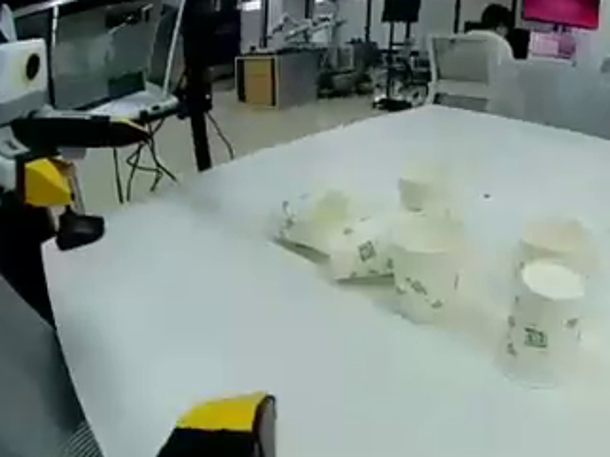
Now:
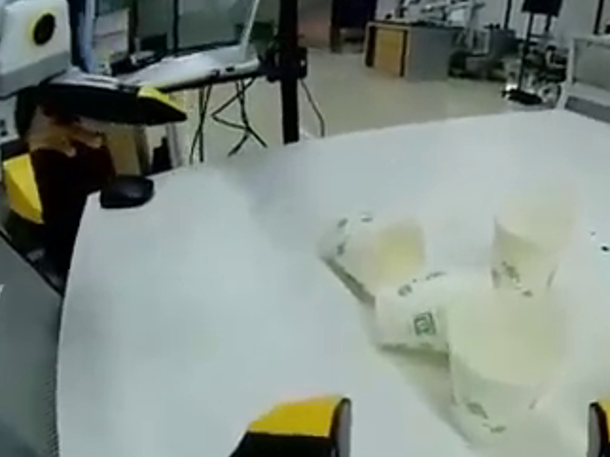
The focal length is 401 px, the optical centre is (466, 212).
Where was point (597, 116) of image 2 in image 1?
[463, 106]
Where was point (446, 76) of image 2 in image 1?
[316, 98]
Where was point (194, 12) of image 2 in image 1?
[65, 73]
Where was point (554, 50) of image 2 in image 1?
[416, 55]
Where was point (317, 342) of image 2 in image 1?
[288, 290]
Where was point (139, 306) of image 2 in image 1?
[131, 306]
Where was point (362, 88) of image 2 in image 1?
[241, 121]
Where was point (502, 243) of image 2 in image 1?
[407, 194]
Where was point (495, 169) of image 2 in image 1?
[385, 158]
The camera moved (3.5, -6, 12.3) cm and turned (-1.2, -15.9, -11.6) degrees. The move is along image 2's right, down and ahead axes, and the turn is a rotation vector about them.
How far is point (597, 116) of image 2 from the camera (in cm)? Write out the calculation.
Same point in image 1: (463, 106)
Lens distortion: too large to triangulate
Depth by eye ≈ 212.3 cm
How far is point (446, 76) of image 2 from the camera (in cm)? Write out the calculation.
Same point in image 1: (316, 98)
Lens distortion: too large to triangulate
Depth by eye ≈ 538.3 cm
